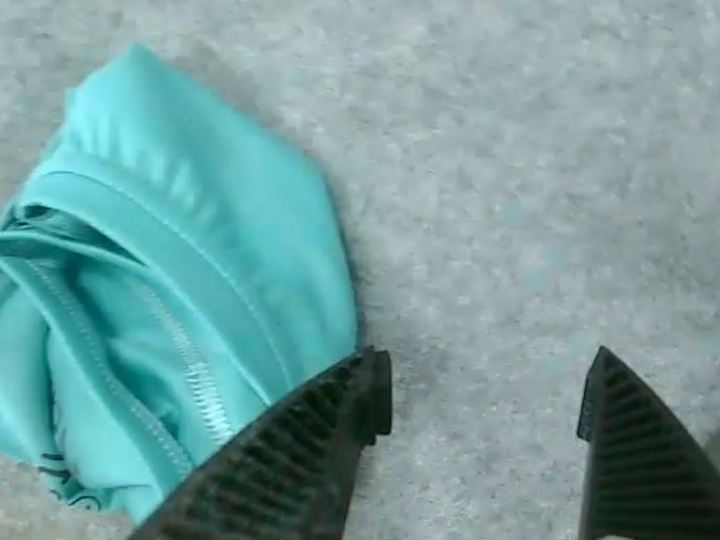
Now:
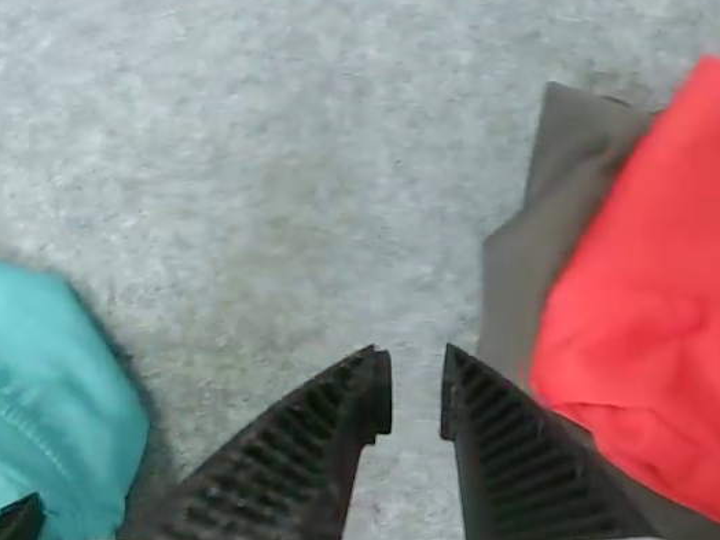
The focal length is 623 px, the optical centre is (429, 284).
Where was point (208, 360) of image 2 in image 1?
[440, 314]
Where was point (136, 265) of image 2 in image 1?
[405, 186]
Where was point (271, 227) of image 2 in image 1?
[565, 201]
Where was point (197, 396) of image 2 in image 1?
[414, 347]
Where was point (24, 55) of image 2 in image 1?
out of view
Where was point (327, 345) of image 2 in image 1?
[572, 346]
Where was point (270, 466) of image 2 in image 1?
on the gripper
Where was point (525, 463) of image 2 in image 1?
on the gripper
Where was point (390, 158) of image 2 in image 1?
out of view
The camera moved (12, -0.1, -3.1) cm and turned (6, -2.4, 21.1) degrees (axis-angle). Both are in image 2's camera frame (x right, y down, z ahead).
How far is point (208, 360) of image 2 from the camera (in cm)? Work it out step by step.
In image 1: (440, 314)
Lens distortion: small
Corrected for the turn = (440, 314) rotated by (-6, 2.4, -21.1) degrees = (488, 368)
Disparity in x = 488 − 208 = 280 px
Pixels from centre = 488 − 429 = 59 px
Depth = (focal length × move right − pixels from centre × move ahead) ÷ disparity = (623 × 12 − 59 × (-3.1)) ÷ 280 = (7476 − (-182.9)) ÷ 280 = 7658.9 ÷ 280 = 27.4 cm
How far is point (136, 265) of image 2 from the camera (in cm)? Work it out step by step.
In image 1: (405, 186)
Lens distortion: small
Corrected for the turn = (405, 186) rotated by (-6, 2.4, -21.1) degrees = (409, 261)
Disparity in x = 409 − 136 = 273 px
Pixels from centre = 409 − 429 = -20 px
Depth = (focal length × move right − pixels from centre × move ahead) ÷ disparity = (623 × 12 − (-20) × (-3.1)) ÷ 273 = (7476 − 62) ÷ 273 = 7414 ÷ 273 = 27.2 cm
